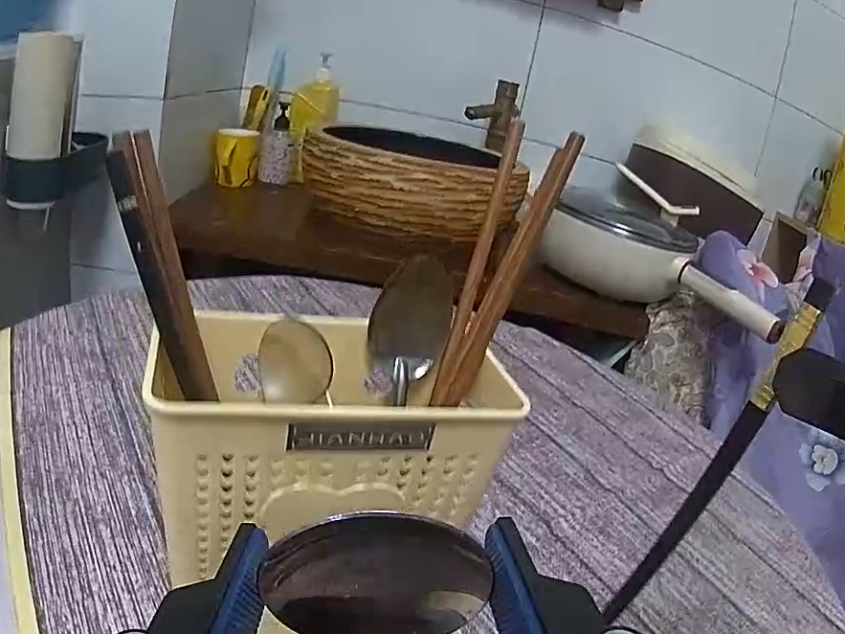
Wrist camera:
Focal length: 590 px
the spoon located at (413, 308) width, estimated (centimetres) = 3.6
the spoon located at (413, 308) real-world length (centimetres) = 5.5
